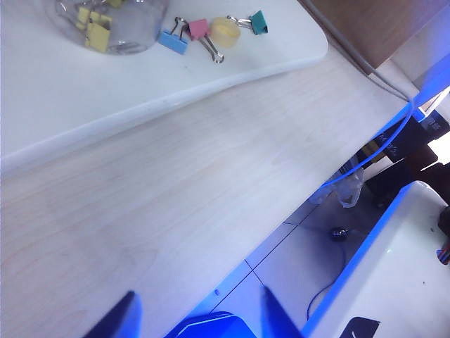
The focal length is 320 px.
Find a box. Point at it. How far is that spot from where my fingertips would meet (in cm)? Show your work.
Where the fingertips would meet: at (199, 298), depth ~ 9.5 cm
Box: at (130, 32), depth ~ 29.3 cm
Ahead = object depth - fingertip depth = 29.3 - 9.5 = 19.8 cm
Right of the fingertips ~ -8.3 cm
Down from the fingertips ~ -16.4 cm
Straight-line distance = sqrt(ahead**2 + right**2 + down**2) = sqrt(19.8**2 + (-8.3)**2 + (-16.4)**2) = 27.0 cm
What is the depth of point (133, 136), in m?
0.312
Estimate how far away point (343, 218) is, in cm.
141.5
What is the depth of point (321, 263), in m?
1.249
